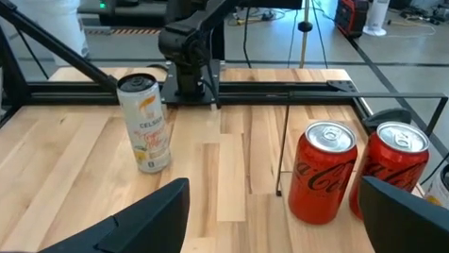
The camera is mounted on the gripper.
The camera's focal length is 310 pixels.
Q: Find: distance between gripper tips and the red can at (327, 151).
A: 213 millimeters
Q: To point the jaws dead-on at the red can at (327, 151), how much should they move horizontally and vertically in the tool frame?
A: right 69 millimeters, then down 69 millimeters
